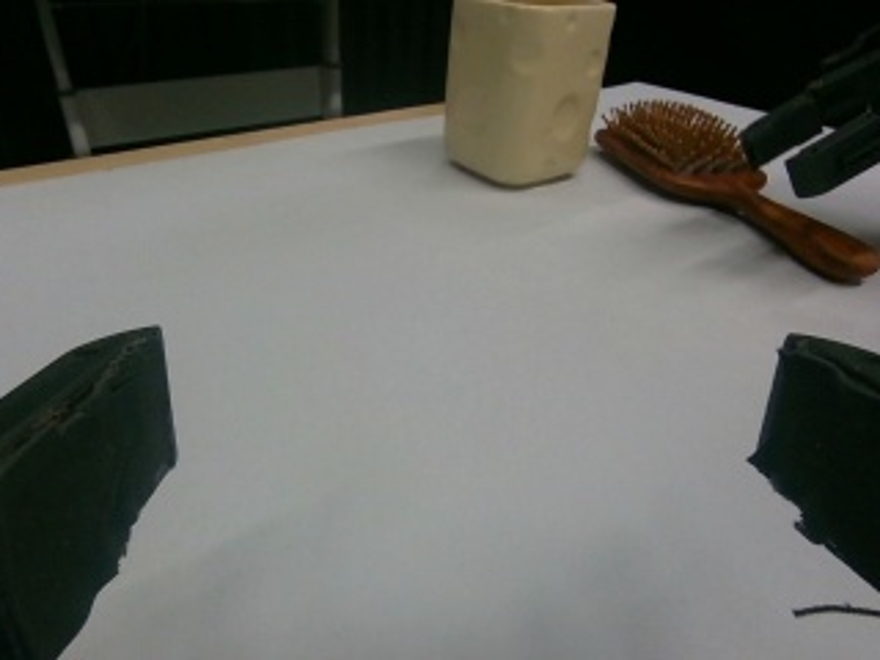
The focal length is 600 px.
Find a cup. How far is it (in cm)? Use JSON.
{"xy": [529, 83], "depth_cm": 36.1}
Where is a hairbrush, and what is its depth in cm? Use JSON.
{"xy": [735, 177], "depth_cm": 38.8}
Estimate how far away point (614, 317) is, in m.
0.278
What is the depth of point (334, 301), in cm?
28.1
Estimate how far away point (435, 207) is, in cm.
37.6
